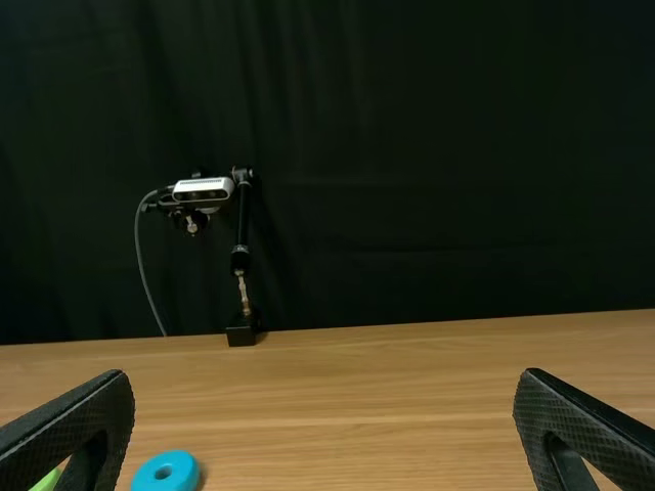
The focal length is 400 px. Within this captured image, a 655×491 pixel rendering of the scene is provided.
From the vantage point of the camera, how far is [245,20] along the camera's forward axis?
0.683 m

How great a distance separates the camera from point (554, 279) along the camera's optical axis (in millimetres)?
724

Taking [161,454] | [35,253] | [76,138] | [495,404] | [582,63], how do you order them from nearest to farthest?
[161,454]
[495,404]
[582,63]
[76,138]
[35,253]

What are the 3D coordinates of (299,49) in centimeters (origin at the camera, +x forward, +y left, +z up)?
(68.7, 3.8, 34.4)

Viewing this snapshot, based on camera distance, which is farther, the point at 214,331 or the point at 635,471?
the point at 214,331

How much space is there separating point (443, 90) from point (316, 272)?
1.324ft

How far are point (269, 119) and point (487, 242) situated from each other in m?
0.459

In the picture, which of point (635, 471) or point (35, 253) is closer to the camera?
point (635, 471)

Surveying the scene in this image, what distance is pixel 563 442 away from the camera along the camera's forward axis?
0.077 meters

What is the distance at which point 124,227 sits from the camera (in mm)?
805

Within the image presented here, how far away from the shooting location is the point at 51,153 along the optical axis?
781 millimetres

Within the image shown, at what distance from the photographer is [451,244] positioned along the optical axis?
736 mm

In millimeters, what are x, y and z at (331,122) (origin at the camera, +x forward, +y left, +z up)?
(714, -18, 225)

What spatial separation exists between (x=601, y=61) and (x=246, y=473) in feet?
2.548

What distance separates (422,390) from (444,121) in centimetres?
44.9

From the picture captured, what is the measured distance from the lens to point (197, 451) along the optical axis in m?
0.434

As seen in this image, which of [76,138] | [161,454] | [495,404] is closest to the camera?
[161,454]

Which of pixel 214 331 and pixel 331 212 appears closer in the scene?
pixel 331 212

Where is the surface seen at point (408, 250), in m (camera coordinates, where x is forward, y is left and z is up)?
(0.752, -0.165, -0.005)

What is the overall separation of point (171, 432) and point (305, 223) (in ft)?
1.408

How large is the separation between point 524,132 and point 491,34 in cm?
16.9

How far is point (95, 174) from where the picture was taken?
0.782m

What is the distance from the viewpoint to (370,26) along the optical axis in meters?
0.662
